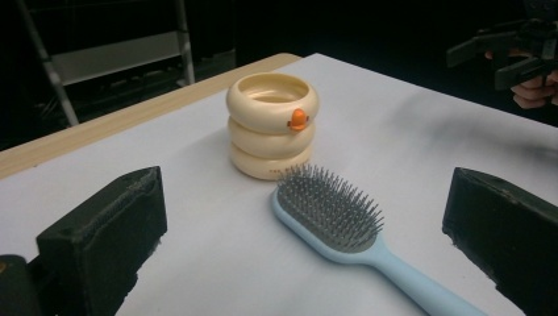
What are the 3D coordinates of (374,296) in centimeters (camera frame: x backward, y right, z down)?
(-23.4, 8.0, 11.5)

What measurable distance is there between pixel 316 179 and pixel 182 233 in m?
0.146

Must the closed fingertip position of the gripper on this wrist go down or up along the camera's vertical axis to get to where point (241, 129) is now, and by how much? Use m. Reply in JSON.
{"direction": "up", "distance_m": 0.036}

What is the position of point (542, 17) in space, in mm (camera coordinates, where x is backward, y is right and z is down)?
(-338, 316, -166)

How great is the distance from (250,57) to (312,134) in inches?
58.60

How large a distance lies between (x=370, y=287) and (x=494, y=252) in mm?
189

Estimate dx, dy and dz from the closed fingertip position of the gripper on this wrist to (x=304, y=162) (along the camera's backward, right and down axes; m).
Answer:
(-0.226, 0.021, -0.001)

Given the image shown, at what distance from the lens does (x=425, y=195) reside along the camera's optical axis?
13.18 inches

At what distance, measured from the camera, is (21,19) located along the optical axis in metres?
1.208

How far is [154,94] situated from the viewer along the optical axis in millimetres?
1926

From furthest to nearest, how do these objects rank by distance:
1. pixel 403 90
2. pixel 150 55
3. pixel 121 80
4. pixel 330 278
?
1. pixel 121 80
2. pixel 150 55
3. pixel 403 90
4. pixel 330 278

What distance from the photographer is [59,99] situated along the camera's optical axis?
4.568 feet

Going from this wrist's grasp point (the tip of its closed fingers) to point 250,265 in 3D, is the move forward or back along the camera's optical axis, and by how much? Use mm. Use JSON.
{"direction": "forward", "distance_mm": 138}

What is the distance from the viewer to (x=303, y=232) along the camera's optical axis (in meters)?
0.263

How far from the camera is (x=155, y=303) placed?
218mm

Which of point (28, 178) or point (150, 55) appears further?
point (150, 55)

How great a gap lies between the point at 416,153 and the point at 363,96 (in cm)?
17.7

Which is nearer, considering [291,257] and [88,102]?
[291,257]

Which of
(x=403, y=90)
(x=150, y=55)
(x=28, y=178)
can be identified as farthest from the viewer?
(x=150, y=55)

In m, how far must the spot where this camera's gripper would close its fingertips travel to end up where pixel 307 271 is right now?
0.165

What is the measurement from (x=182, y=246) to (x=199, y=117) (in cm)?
23.5

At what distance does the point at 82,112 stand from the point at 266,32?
1.192 metres

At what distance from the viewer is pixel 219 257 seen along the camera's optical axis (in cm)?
25.4

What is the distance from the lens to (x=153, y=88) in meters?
1.982

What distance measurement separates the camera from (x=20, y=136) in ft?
3.735

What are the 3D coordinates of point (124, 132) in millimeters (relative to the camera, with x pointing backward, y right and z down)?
(-399, -216, -35)

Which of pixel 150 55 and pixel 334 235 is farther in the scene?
pixel 150 55
